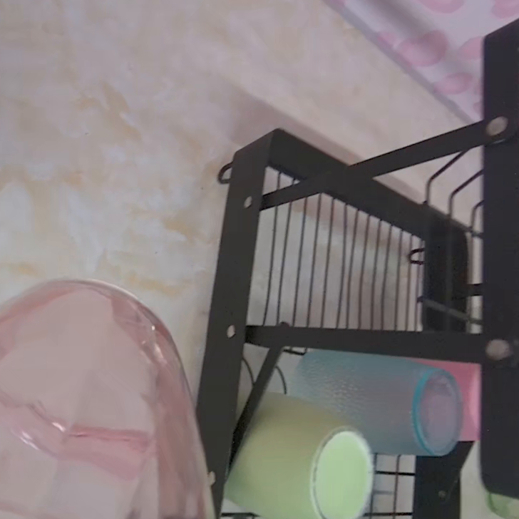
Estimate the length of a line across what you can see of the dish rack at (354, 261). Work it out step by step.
True size ≈ 19.8 cm
Opposite edges: (488, 36), (489, 490)
Size in pixels = √((489 − 488)² + (490 − 36)²) = 454 px
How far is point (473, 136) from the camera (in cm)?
23.0
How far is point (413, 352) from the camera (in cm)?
22.8
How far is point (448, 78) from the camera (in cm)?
64.7
